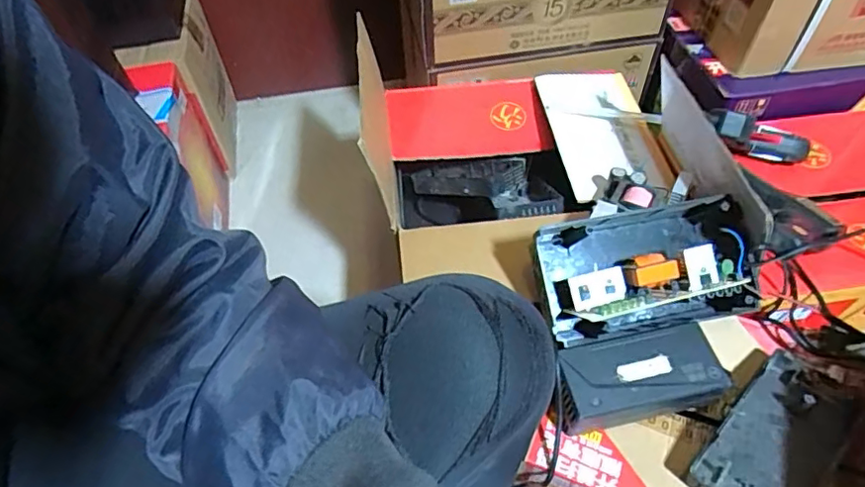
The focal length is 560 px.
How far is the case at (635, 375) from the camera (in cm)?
53.7
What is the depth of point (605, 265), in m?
0.53
